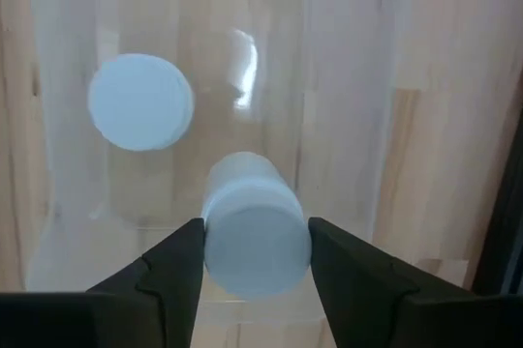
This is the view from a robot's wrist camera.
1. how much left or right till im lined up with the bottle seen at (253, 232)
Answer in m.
Left by 0.002 m
